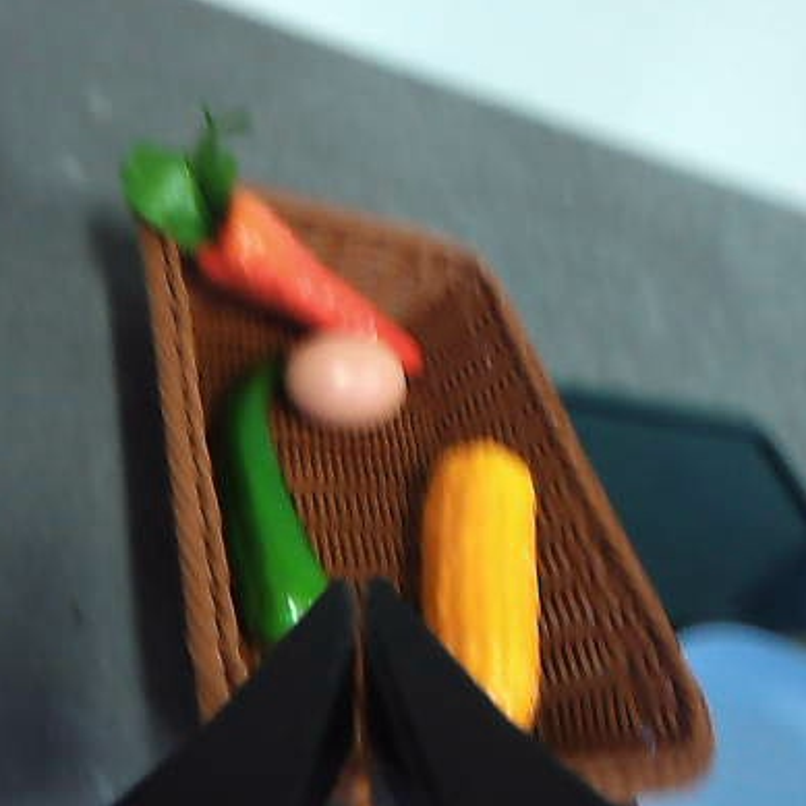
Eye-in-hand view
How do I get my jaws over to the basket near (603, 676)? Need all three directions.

right: 0.095 m / down: 0.170 m / forward: 0.202 m

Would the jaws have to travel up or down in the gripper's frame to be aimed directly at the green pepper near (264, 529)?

down

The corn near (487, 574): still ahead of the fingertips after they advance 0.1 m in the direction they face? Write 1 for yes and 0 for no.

1

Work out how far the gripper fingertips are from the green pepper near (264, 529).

0.221 m

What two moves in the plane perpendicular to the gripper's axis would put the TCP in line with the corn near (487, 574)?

right: 0.048 m / down: 0.125 m

